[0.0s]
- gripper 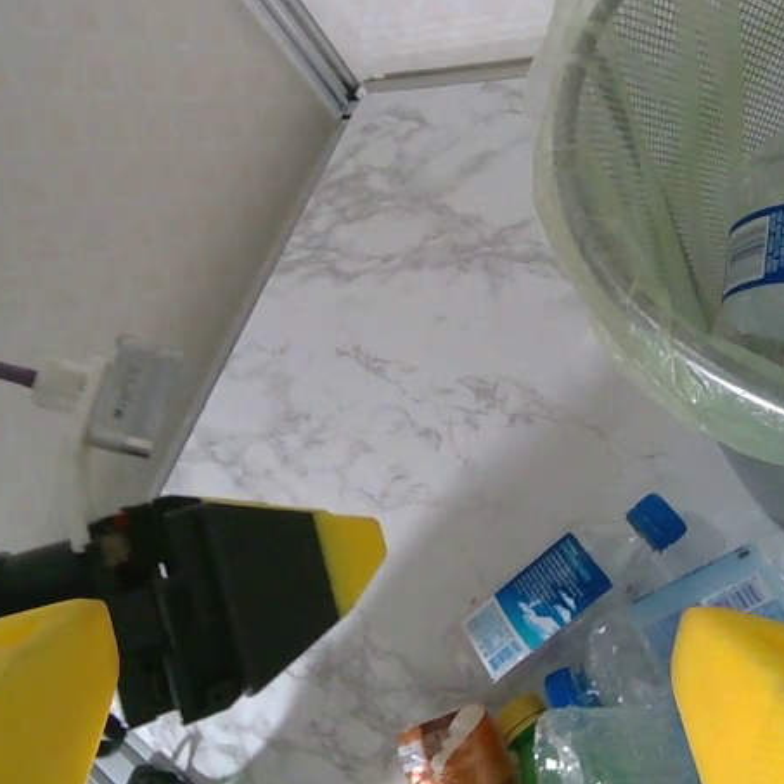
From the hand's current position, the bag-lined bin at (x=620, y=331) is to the right.
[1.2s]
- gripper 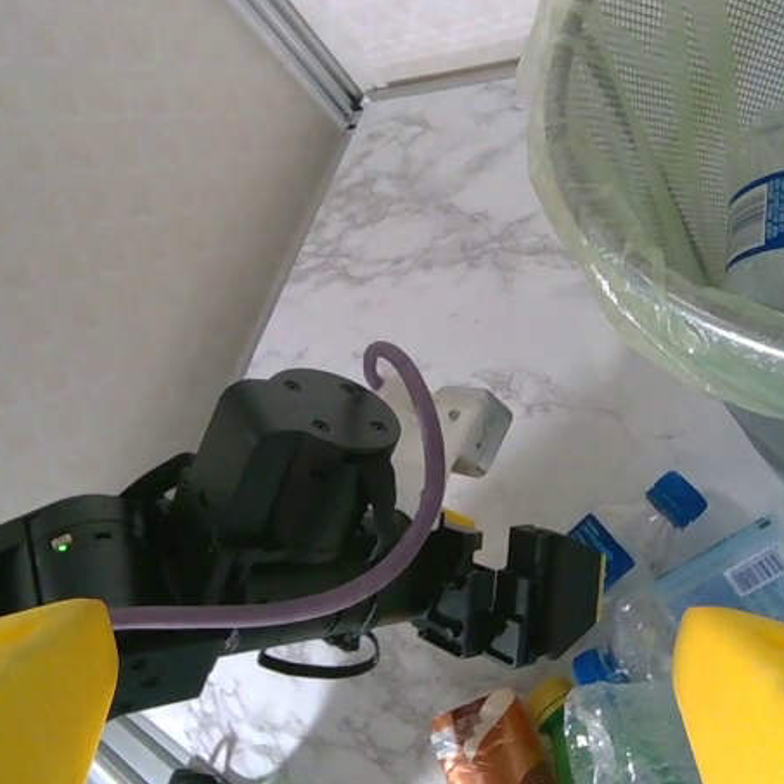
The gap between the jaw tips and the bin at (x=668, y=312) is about 13.4 cm.
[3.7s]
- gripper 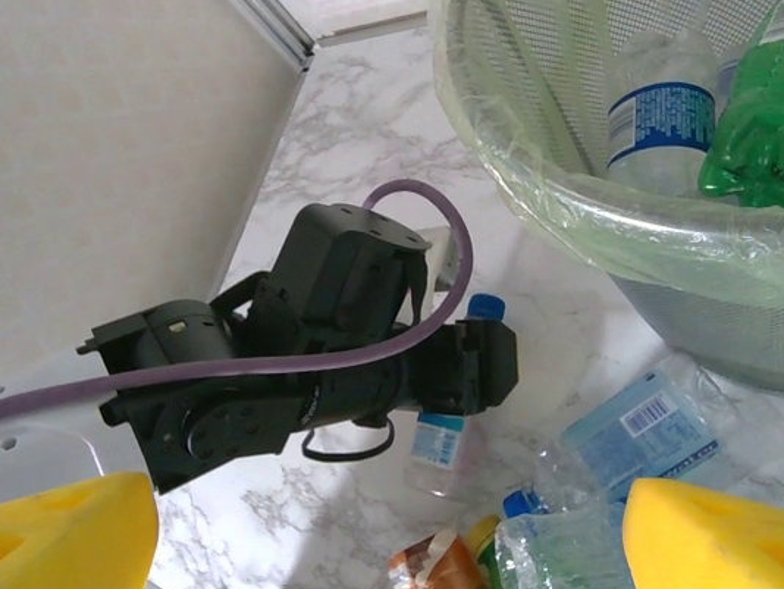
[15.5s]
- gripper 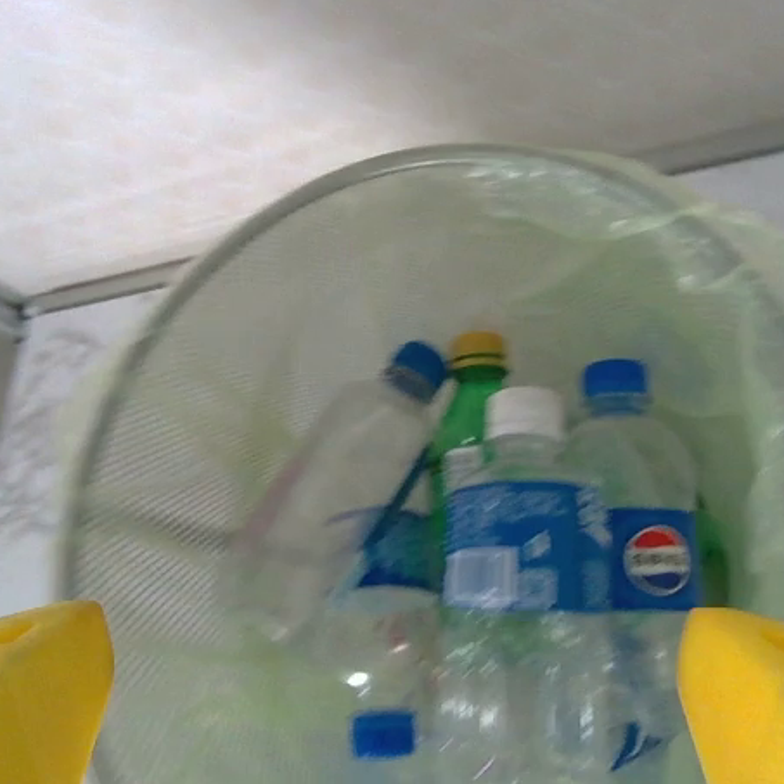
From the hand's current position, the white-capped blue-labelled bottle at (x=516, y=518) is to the right.
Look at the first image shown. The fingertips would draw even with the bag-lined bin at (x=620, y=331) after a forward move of 11.8 cm.
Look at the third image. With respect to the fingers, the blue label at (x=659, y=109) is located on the right.
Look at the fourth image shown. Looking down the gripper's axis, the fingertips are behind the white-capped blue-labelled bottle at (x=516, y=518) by 13.3 cm.
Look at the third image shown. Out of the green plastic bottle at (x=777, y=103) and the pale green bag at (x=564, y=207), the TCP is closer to the pale green bag.
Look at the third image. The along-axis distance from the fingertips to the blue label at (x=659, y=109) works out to 25.7 cm.
